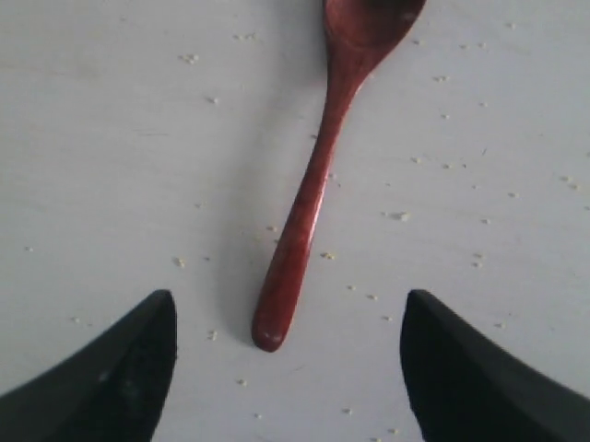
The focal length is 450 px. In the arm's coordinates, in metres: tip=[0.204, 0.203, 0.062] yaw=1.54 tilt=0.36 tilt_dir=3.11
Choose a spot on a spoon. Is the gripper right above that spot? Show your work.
Spoon: pixel (363, 29)
Spot straight below the gripper: (288, 281)
Gap right in the picture ≈ 0.029 m
Gap up in the picture ≈ 0.103 m
Picture right, in the arm's axes = (cos(yaw), sin(yaw)) = (cos(1.54), sin(1.54)) = (0.031, 1.000)
Picture up, in the arm's axes = (-sin(yaw), cos(yaw)) = (-1.000, 0.031)
Move = gap right × picture right + gap up × picture up = 0.029 × (0.031, 1.000) + 0.103 × (-1.000, 0.031) = (-0.102, 0.032) m
Target = tip + move = (0.204, 0.203) + (-0.102, 0.032) = (0.102, 0.235) m
Distance to move = √((-0.102)² + 0.032²) = 0.107 m
Lined up (within 0.02 m)? 0.107 ≥ 0.02, so no
